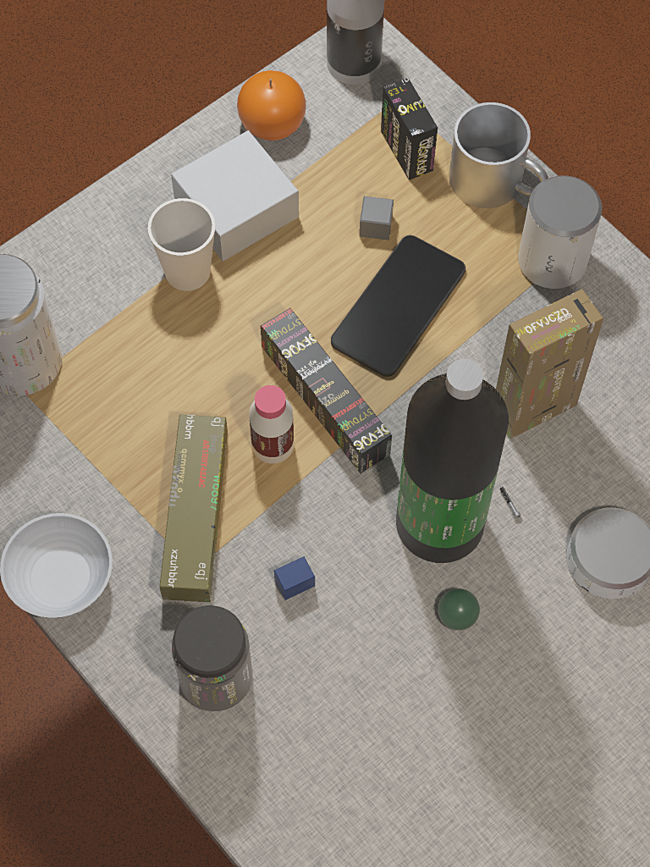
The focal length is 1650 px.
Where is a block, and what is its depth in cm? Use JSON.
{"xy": [294, 577], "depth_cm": 158.1}
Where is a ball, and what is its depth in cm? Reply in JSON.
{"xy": [459, 609], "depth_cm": 155.5}
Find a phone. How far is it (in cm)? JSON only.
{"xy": [398, 306], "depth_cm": 173.4}
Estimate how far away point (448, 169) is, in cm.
181.9
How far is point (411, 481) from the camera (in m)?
1.488
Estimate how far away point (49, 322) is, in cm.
162.9
